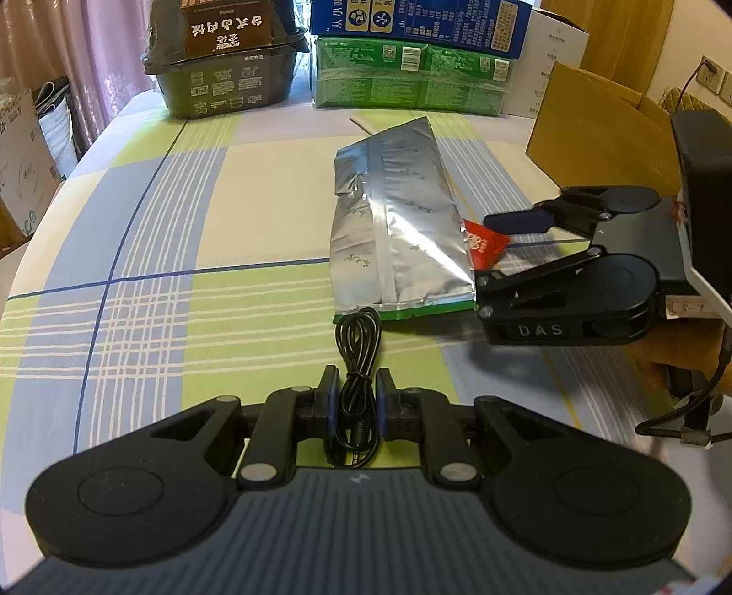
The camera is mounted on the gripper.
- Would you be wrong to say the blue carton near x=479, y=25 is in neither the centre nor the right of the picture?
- yes
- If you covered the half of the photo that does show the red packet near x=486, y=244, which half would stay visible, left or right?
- left
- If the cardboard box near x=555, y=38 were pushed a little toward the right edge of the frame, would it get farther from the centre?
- yes
